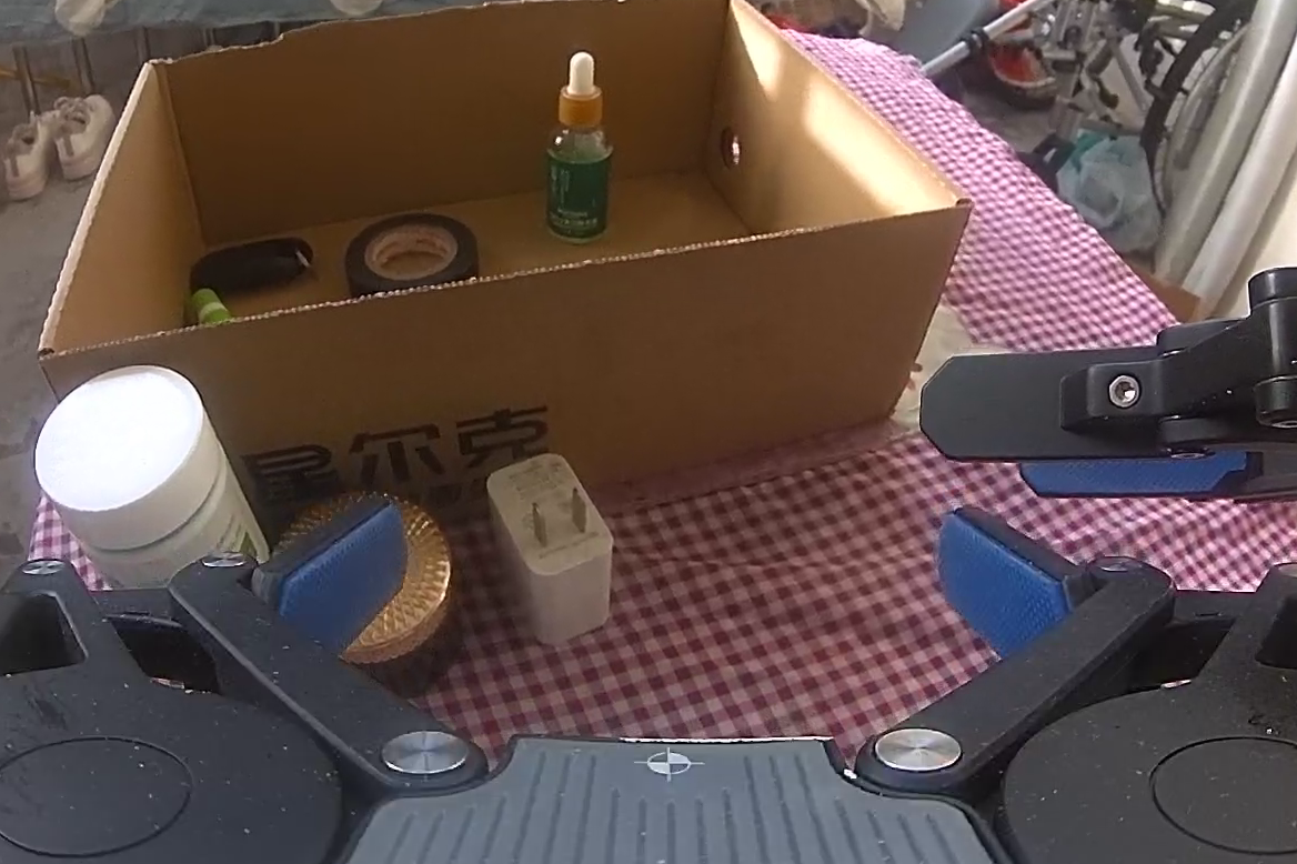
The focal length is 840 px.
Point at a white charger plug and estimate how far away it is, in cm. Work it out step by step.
Pixel: (552, 544)
Opposite edges: (510, 563), (609, 529)
Size in the image = sqrt((609 - 510)^2 + (563 - 529)^2) = 105 px
Real size ≈ 3.1 cm
Depth = focal length * real size / size in the image = 840 * 3.1 / 105 = 24.8 cm
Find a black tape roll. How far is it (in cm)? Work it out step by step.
Pixel: (411, 255)
Opposite edges: (344, 261), (475, 242)
Size in the image = sqrt((475 - 344)^2 + (261 - 242)^2) = 132 px
Real size ≈ 6.3 cm
Depth = focal length * real size / size in the image = 840 * 6.3 / 132 = 40.1 cm
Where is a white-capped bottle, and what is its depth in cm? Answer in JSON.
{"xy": [137, 472], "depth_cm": 16.6}
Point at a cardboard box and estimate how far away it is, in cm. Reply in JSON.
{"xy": [726, 349], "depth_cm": 27.4}
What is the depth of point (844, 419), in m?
0.331
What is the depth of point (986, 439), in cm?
13.7
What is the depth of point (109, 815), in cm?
4.4
